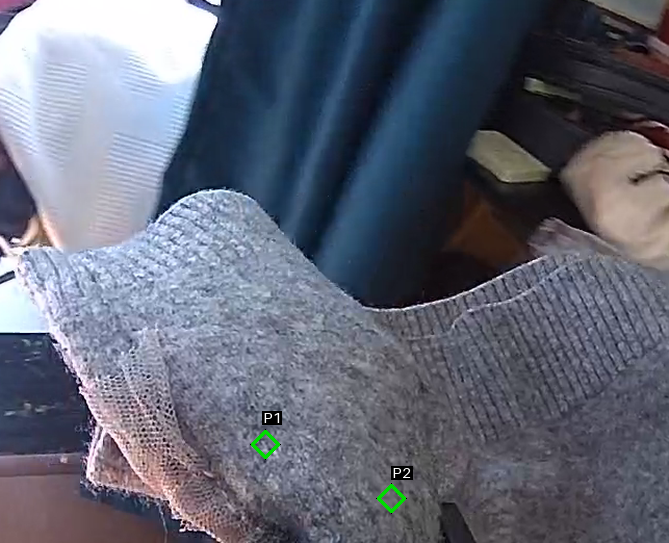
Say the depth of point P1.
That's 0.113 m.
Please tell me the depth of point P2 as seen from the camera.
Roughly 0.113 m.
